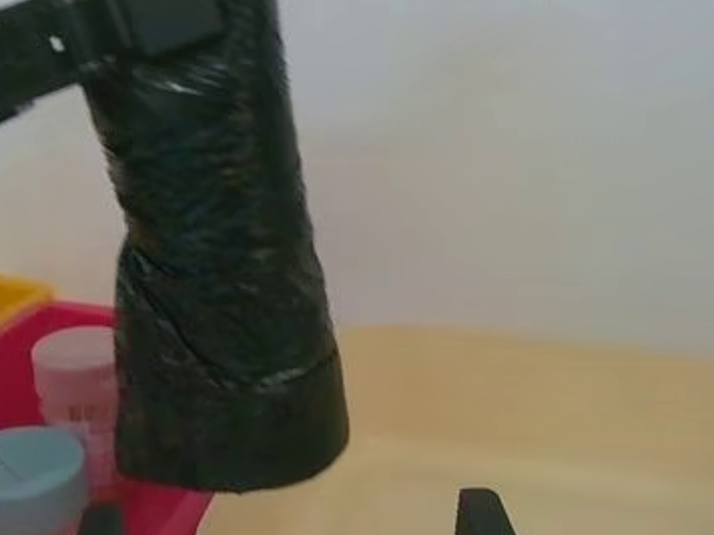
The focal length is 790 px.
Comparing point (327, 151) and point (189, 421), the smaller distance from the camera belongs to point (189, 421).
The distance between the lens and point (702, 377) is 42.2 cm.
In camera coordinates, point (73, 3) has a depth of 15.3 cm.
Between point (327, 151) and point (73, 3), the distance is 34.1 cm.
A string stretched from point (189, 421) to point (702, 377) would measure 31.9 cm.
